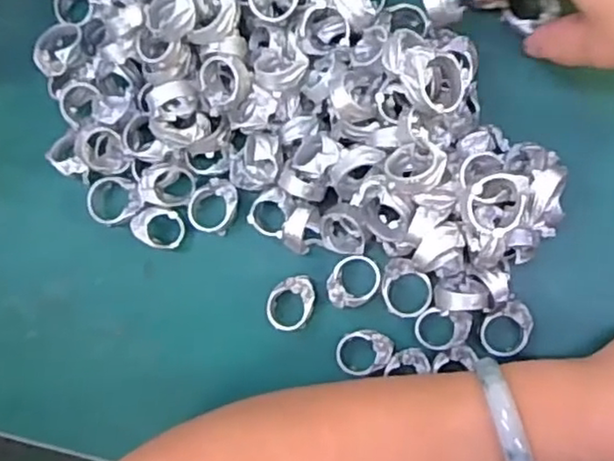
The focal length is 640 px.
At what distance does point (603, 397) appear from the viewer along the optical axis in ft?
0.855

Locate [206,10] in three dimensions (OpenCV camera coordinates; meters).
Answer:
(-0.048, -0.105, 0.321)

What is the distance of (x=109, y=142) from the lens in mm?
359

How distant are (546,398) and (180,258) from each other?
20.2cm

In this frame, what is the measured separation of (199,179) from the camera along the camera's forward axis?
348 millimetres

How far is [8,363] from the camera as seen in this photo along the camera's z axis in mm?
373

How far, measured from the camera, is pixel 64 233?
372 mm

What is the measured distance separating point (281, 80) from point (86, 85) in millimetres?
116

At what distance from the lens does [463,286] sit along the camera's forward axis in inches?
12.36

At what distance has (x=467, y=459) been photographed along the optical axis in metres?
0.263

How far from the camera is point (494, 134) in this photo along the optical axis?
0.318 metres

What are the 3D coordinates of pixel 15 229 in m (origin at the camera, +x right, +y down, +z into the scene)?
(-0.167, 0.001, 0.376)

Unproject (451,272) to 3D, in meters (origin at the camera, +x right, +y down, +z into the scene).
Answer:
(0.071, 0.021, 0.311)

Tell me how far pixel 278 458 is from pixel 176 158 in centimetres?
16.5

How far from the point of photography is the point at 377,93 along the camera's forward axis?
30.6 centimetres
